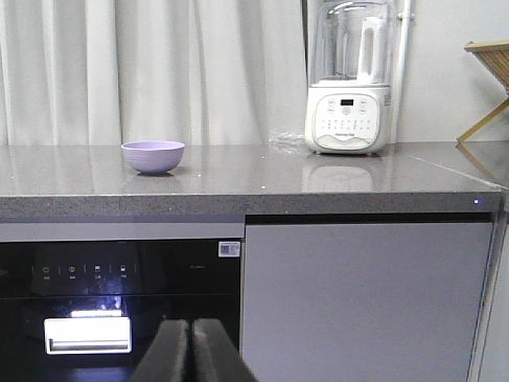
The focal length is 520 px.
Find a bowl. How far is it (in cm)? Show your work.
Position in the image: (148, 156)
Edge pixels: (124, 156), (181, 156)
Apparent size = 181 - 124 = 57 px
Real size: about 11.6 cm
Distance from the camera = focal length * real size / apparent size = 520 * 11.6 / 57 = 105.8 cm
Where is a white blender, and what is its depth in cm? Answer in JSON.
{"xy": [349, 111], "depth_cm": 124.7}
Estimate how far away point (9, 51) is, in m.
1.433
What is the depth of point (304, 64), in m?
1.477
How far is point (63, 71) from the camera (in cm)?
145.9
